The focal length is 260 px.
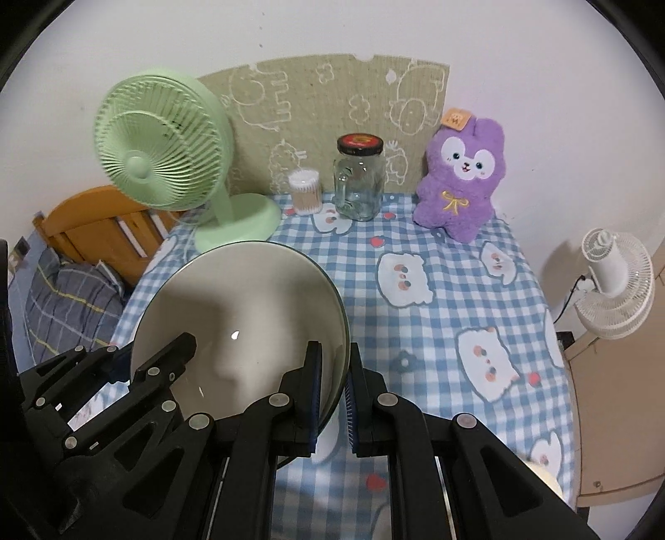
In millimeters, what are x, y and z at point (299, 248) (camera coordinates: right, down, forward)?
(-49, -59, 403)

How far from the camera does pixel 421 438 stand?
59 mm

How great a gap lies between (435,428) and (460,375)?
0.774 feet

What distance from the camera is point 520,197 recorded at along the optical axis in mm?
426

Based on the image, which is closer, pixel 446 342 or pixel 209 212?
pixel 446 342

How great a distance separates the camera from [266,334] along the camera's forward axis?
0.548 ft

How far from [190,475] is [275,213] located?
1.457ft

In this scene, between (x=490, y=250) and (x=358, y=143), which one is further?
(x=490, y=250)

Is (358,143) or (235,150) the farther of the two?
(235,150)

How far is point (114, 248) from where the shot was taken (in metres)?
0.631

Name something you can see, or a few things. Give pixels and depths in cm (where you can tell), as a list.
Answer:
- table (437, 290): 33.6 cm
- white fan (614, 286)

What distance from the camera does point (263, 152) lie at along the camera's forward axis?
43.1 centimetres

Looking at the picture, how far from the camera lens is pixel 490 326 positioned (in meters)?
0.297

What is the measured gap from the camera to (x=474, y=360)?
0.271 meters

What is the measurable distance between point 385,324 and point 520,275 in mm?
248

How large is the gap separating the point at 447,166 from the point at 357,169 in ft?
0.465

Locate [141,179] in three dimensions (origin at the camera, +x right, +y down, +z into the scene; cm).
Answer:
(-23.0, -13.0, 22.9)

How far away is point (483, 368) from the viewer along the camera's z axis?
26.3 cm
